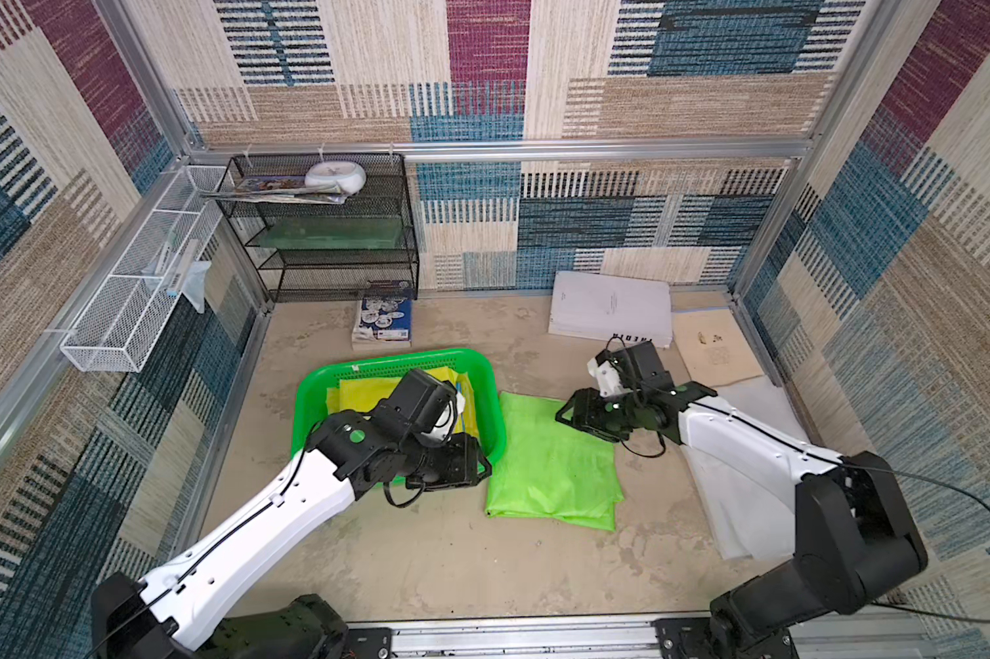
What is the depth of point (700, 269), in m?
1.235
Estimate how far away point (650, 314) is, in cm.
113.1
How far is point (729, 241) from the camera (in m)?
1.169
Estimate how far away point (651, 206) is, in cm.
109.5
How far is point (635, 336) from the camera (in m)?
1.109
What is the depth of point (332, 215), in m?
1.090
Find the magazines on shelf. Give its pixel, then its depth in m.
(292, 191), 0.807 m
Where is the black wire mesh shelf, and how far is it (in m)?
(343, 225), 1.084 m
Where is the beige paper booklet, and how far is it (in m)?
(712, 351), 1.112 m
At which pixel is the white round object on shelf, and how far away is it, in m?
(348, 178), 0.899 m
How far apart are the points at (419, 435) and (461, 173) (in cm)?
62.5
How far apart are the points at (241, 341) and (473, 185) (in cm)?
65.4
